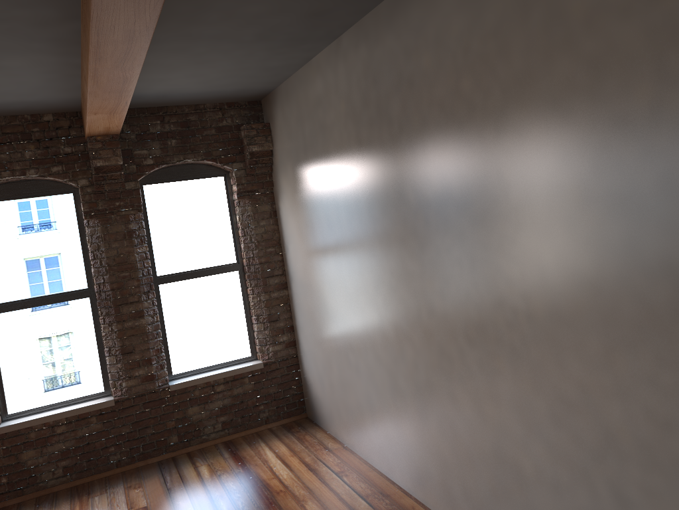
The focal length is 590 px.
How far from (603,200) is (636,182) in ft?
0.58

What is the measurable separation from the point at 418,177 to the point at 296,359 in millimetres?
3306

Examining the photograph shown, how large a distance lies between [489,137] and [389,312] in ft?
5.54

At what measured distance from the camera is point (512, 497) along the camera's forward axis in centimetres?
320

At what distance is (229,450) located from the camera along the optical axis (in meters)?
5.67

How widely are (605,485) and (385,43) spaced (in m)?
2.70

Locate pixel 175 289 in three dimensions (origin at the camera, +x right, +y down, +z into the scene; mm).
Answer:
(-1664, 628, 5955)

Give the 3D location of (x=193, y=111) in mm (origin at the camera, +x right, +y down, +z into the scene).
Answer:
(-1455, -1157, 5873)

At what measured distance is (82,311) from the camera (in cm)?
560

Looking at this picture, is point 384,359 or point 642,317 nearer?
point 642,317

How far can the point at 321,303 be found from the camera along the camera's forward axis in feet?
17.8

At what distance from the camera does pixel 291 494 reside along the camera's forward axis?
459 cm

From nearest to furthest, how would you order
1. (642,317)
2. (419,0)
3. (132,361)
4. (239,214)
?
(642,317) < (419,0) < (132,361) < (239,214)

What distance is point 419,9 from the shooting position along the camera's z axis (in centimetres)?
333

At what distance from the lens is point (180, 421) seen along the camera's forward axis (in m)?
5.77

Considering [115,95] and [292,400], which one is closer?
[115,95]

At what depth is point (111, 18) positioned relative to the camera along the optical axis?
2598mm

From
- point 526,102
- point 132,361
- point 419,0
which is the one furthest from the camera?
point 132,361

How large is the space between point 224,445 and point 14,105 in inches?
144

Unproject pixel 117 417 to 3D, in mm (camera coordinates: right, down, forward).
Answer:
(-2101, 1787, 5547)

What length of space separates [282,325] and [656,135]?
4664mm

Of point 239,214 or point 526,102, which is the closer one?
point 526,102

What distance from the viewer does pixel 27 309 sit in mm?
5417
